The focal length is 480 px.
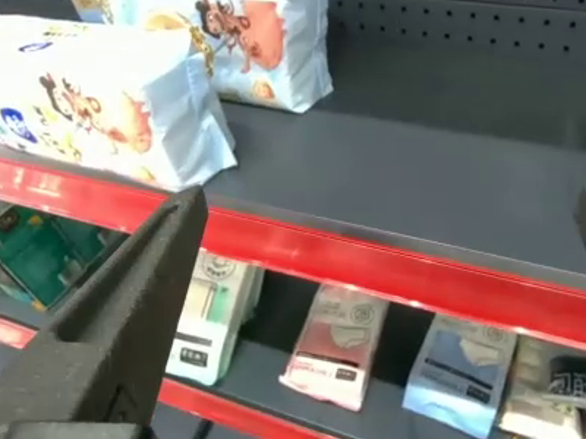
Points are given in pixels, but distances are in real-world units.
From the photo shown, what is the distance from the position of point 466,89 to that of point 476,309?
0.777 feet

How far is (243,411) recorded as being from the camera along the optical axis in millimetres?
686

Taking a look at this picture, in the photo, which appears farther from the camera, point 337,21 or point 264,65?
point 337,21

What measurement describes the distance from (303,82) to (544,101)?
221 mm

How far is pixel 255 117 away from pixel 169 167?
0.399 feet

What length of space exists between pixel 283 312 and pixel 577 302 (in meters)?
0.546

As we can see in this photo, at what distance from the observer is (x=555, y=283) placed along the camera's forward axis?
282 mm

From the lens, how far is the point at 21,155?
0.457 meters

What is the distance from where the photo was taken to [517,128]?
395mm

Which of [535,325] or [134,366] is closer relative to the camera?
[134,366]

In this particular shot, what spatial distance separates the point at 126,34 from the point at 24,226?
0.531 m

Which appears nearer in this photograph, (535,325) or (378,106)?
(535,325)

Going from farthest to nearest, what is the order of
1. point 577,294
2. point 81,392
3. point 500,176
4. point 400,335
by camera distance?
point 400,335, point 500,176, point 577,294, point 81,392

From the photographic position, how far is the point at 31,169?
0.460m

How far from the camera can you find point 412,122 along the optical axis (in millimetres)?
420

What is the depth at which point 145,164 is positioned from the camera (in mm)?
369

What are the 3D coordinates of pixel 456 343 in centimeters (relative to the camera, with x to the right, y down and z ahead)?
(22.6, 17.2, 64.4)

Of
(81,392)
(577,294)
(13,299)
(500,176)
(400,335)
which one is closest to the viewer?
(81,392)

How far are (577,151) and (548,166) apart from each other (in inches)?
1.34

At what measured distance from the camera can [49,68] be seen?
34.4cm

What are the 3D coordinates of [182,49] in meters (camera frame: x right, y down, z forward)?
(-0.073, -0.114, 0.334)

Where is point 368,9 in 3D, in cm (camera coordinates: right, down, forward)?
(8.4, -23.2, 52.6)

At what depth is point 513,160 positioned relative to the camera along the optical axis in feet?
1.198
